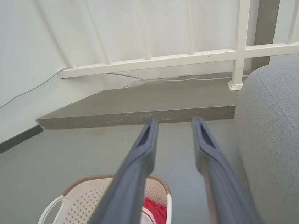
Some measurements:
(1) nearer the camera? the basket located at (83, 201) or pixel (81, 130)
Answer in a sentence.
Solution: The basket located at (83, 201) is closest.
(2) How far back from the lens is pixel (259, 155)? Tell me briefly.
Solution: 11.9 inches from the camera.
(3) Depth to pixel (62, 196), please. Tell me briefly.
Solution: Depth: 17.7 inches.
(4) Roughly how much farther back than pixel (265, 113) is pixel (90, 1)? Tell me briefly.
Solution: About 15.1 inches further away.
